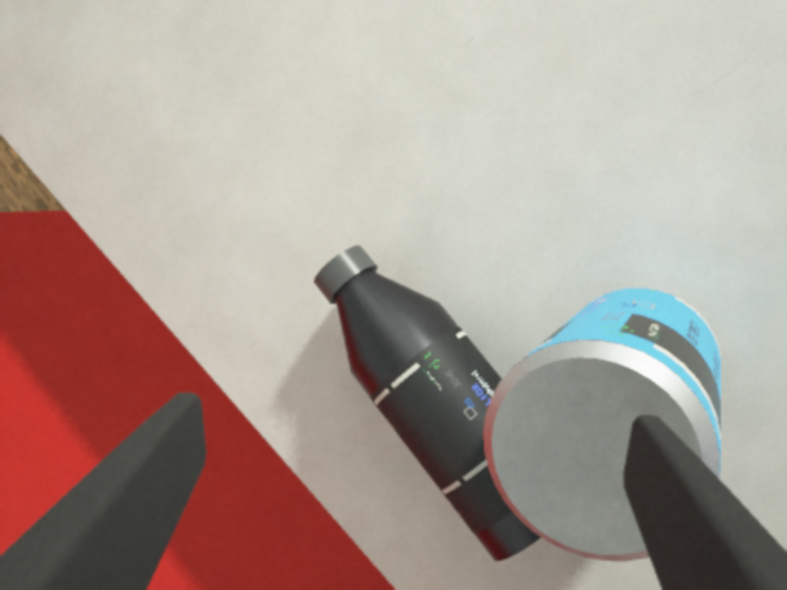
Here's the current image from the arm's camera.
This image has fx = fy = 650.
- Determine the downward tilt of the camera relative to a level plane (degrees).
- ~62 deg.
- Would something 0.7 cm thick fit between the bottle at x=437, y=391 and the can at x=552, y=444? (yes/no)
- Yes.
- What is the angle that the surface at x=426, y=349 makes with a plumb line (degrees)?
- ~46 deg.
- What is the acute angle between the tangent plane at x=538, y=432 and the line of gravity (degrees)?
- ~90 deg.
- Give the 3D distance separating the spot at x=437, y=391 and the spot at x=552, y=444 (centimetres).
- ~9.7 cm.
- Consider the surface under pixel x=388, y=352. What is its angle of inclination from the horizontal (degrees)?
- ~14 deg.
